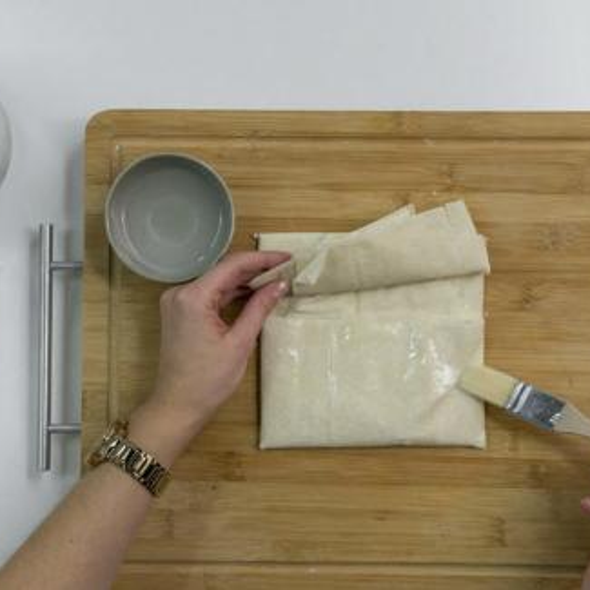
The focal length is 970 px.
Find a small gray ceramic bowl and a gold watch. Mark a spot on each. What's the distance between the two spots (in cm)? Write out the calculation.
Small gray ceramic bowl: at (169, 216), depth ≈ 72.6 cm
Gold watch: at (129, 458), depth ≈ 68.5 cm
Difference in the image plane ≈ 17.5 cm
Depth difference = 72.6 − 68.5 = 4.1 cm
Total distance = √(difference in the image plane² + depth difference²) = √(17.5² + 4.1²) = 18.0 cm
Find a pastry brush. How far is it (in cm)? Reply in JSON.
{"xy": [585, 427], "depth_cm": 70.5}
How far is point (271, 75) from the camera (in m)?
0.769
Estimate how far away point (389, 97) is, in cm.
76.6
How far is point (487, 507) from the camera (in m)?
0.736
